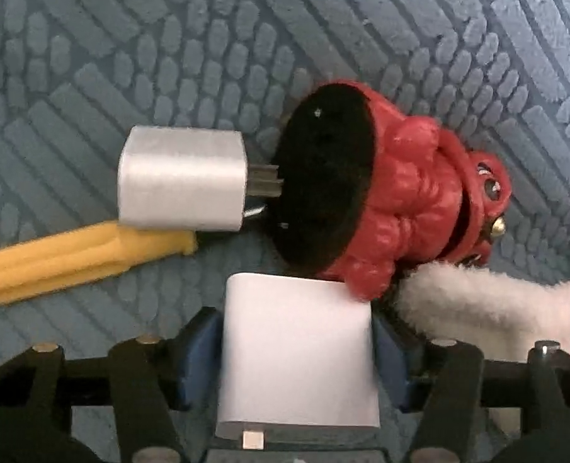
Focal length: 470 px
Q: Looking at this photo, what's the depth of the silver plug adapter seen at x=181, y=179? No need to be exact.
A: Roughly 14 centimeters
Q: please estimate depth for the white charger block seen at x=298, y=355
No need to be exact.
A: Roughly 12 centimeters
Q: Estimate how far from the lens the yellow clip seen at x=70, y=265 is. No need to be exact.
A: Roughly 15 centimeters
